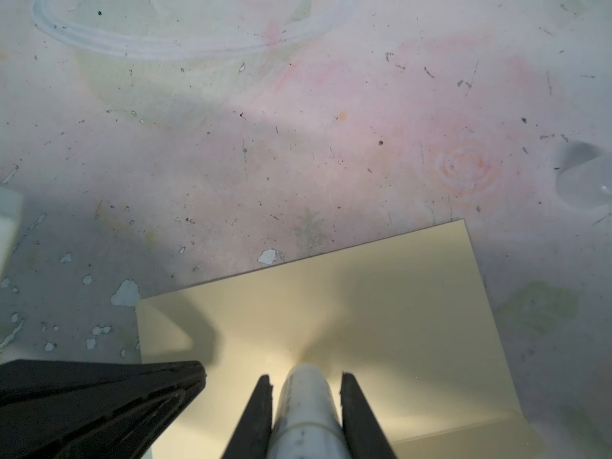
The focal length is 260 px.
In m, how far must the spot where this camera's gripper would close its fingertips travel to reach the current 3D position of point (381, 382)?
0.084

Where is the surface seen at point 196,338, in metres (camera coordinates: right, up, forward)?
(-0.072, -0.067, 0.166)

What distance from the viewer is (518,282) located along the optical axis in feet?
0.522

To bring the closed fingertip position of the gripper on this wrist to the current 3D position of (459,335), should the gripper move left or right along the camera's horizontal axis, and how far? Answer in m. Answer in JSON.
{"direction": "right", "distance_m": 0.095}

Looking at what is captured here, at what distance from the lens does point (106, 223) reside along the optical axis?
18.6 cm

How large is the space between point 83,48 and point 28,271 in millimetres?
170

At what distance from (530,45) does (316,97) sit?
0.152 meters

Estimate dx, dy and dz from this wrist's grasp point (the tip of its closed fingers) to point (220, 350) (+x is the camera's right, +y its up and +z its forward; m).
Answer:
(-0.054, -0.019, 0.071)

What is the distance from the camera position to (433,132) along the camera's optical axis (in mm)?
180

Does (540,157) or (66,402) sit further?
(540,157)

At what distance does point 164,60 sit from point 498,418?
12.72 inches

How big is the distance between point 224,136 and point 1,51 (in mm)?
210

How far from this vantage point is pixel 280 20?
206mm

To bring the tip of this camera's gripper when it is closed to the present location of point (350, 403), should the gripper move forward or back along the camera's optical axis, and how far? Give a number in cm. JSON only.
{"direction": "back", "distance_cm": 1.7}

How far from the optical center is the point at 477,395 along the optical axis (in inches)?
5.87

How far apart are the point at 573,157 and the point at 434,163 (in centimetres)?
8.7

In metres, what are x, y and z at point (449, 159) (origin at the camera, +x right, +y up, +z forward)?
(0.096, 0.043, 0.176)

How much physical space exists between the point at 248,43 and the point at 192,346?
0.694 ft

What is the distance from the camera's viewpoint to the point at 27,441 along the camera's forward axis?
3.13 inches

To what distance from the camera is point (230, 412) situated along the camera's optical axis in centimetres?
15.6

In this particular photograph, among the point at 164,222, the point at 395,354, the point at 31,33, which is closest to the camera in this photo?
the point at 395,354

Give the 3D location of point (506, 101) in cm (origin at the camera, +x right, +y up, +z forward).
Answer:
(13.6, 8.2, 18.1)

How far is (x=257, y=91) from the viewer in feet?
0.643

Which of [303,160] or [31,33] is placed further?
[31,33]

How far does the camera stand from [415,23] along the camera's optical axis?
19.7 cm

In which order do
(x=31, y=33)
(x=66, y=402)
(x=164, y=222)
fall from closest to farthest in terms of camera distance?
(x=66, y=402) < (x=164, y=222) < (x=31, y=33)

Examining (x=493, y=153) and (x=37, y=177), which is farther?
(x=37, y=177)
